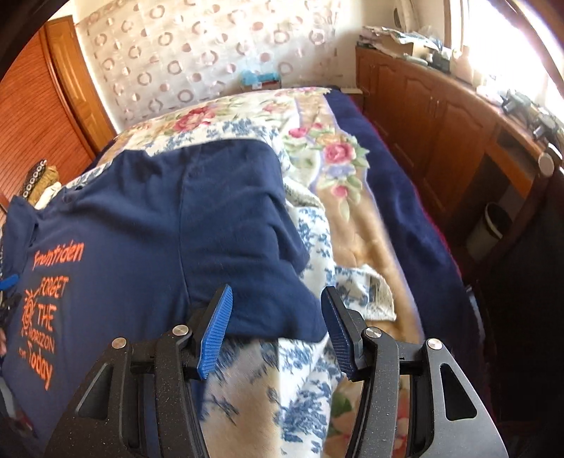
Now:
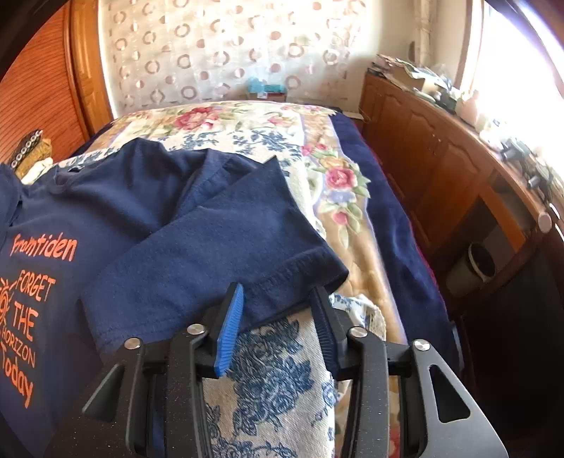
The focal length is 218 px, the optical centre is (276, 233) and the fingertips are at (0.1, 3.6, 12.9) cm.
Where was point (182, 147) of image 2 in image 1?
[164, 149]
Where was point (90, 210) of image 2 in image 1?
[93, 218]
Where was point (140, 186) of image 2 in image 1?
[130, 190]
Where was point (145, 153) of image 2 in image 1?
[132, 161]
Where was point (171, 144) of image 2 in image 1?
[155, 149]
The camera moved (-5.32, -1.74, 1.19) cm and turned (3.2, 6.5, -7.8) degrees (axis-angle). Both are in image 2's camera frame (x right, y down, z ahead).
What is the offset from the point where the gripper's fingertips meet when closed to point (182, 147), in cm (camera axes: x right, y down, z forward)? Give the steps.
In image 1: (164, 149)
Lens distortion: too large to triangulate
Estimated depth: about 25.0 cm
Right of the camera: about -12.3 cm
Down from the camera: about -11.4 cm
Offset = (right, down, depth) - fingertips = (-12.3, -11.4, 25.0) - (0.1, 3.6, 12.9) = (-12.4, -15.0, 12.1) cm
If I closed now, would that point be between the fingertips? no
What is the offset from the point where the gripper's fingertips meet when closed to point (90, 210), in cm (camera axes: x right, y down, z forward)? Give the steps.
In image 1: (93, 218)
Lens distortion: too large to triangulate
Estimated depth: about 16.8 cm
Right of the camera: about -19.9 cm
Down from the camera: about -2.5 cm
Offset = (right, down, depth) - fingertips = (-19.9, -2.5, 16.8) - (0.1, 3.6, 12.9) = (-20.0, -6.1, 3.9) cm
If I closed now, would that point be between the fingertips? no
